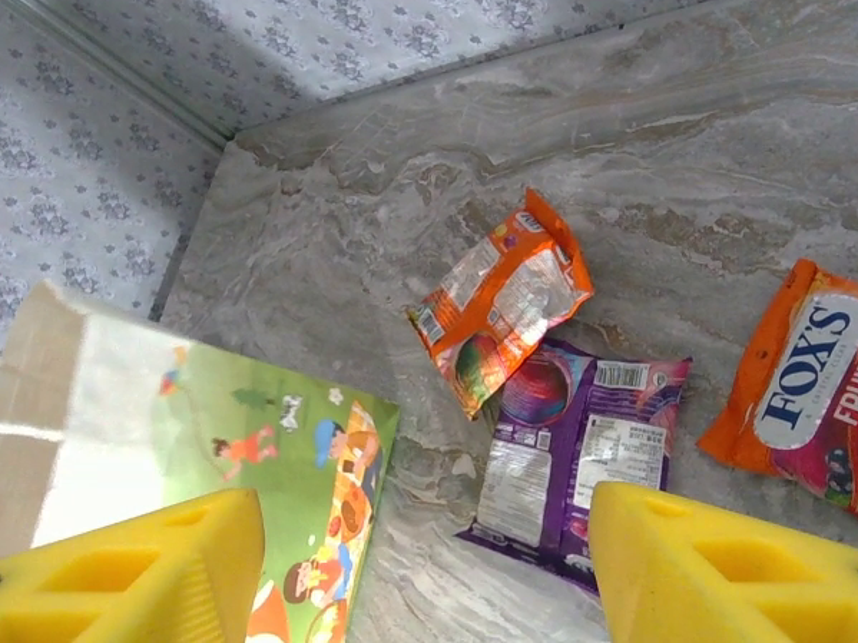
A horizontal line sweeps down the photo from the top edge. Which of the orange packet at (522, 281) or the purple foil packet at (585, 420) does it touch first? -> the orange packet
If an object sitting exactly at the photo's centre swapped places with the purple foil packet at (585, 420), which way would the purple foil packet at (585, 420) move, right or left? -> left
